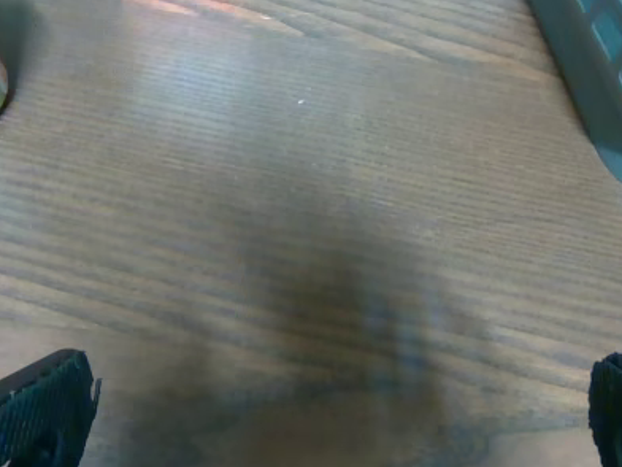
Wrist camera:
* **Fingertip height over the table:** 9.8 centimetres
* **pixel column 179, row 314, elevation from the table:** 0.0 centimetres
